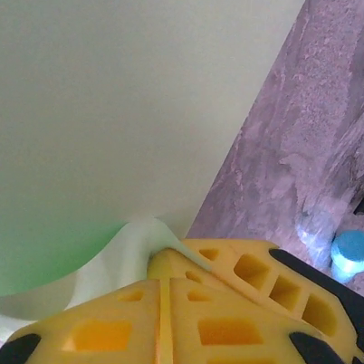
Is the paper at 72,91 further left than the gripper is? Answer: Yes.
